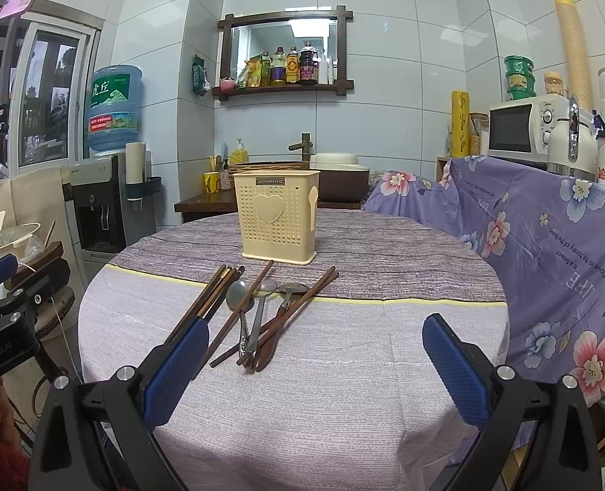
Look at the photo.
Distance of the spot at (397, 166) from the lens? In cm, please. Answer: 136.8 centimeters
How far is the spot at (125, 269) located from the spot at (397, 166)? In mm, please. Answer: 1363 millimeters
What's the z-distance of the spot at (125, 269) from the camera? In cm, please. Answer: 43.4 centimeters
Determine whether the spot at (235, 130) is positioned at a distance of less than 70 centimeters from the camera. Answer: No
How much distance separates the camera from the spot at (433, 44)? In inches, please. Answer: 42.4 inches
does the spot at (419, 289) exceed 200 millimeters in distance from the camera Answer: Yes
